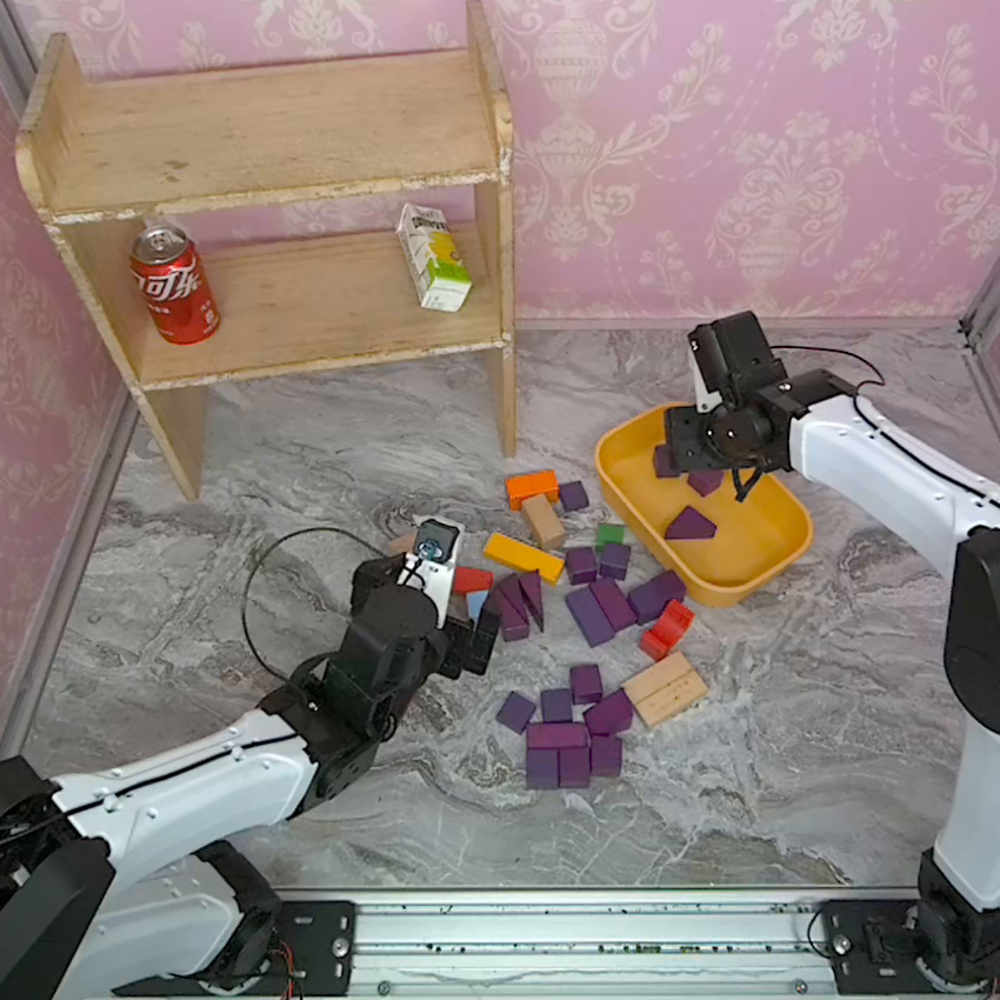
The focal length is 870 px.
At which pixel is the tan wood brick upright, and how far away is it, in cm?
(548, 531), 99.3 cm
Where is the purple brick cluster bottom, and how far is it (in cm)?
(573, 742), 85.6 cm
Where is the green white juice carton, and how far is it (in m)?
(433, 255), 0.924 m
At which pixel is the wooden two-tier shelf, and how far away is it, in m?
(290, 305), 0.959 m
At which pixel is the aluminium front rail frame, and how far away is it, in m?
(450, 993), 0.741 m
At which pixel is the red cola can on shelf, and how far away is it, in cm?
(167, 273), 83.9 cm
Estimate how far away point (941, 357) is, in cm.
119.7
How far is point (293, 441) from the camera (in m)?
1.11
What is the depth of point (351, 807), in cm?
83.4
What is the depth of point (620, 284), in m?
1.22
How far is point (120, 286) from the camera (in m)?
0.85
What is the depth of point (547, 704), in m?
0.90
